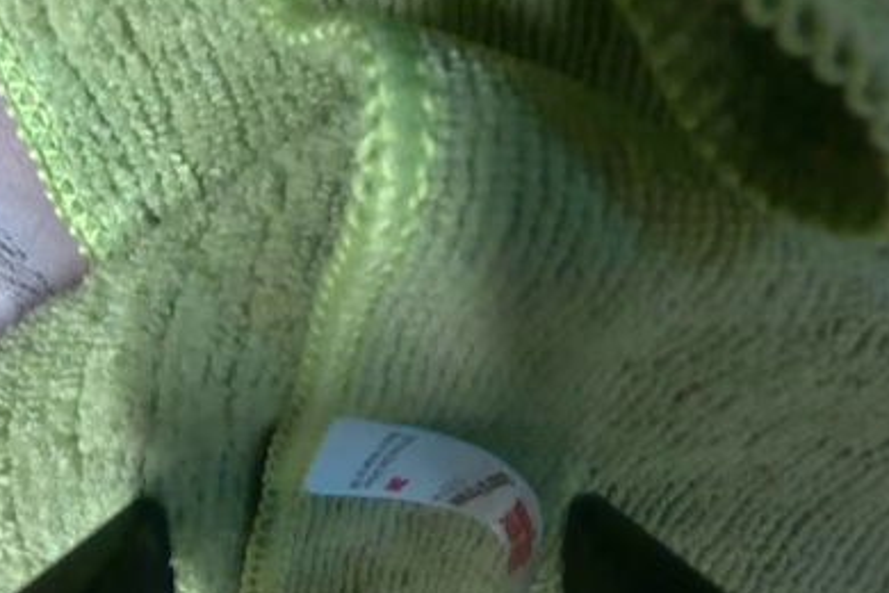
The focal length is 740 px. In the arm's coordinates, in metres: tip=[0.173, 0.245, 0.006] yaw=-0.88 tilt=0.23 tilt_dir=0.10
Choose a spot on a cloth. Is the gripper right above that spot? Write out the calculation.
Cloth: pixel (571, 169)
Where the gripper would land: (356, 555)
Gap right in the picture ≈ 0.019 m
Gap up in the picture ≈ 0.050 m
Picture right, in the arm's axes = (cos(yaw), sin(yaw)) = (cos(-0.88), sin(-0.88)) = (0.637, -0.771)
Picture up, in the arm's axes = (-sin(yaw), cos(yaw)) = (0.771, 0.637)
Move = gap right × picture right + gap up × picture up = 0.019 × (0.637, -0.771) + 0.050 × (0.771, 0.637) = (0.051, 0.017) m
Goal = tip + move = (0.173, 0.245) + (0.051, 0.017) = (0.224, 0.262) m
Length of the move = √(0.051² + 0.017²) = 0.054 m
Lined up (within 0.02 m)? 0.054 ≥ 0.02, so no
